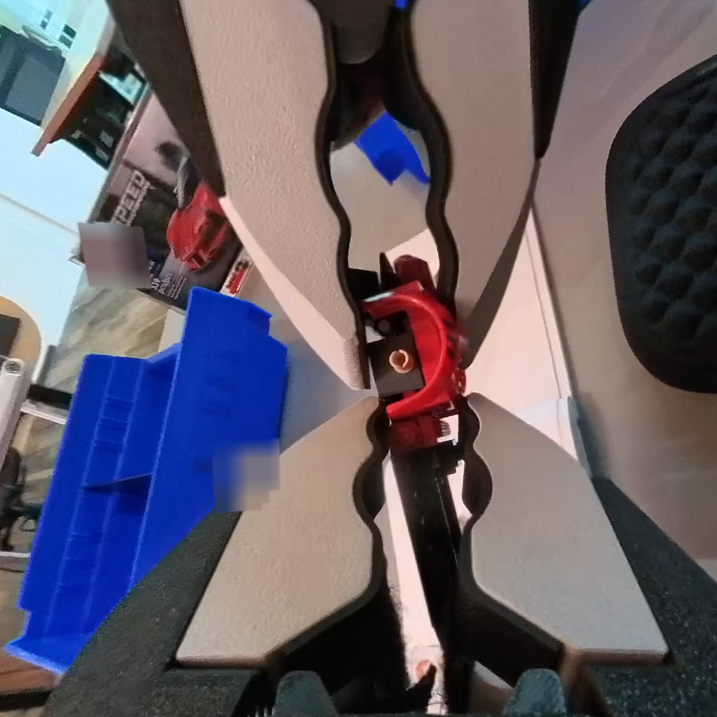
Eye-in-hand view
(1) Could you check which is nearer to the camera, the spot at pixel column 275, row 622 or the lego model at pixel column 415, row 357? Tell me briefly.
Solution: Closer: the spot at pixel column 275, row 622
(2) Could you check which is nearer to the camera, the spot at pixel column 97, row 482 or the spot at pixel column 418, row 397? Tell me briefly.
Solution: Closer: the spot at pixel column 418, row 397
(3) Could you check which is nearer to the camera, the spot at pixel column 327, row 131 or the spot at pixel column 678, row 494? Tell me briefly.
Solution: Closer: the spot at pixel column 327, row 131
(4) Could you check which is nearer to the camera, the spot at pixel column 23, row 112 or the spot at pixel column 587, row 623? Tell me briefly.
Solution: Closer: the spot at pixel column 587, row 623
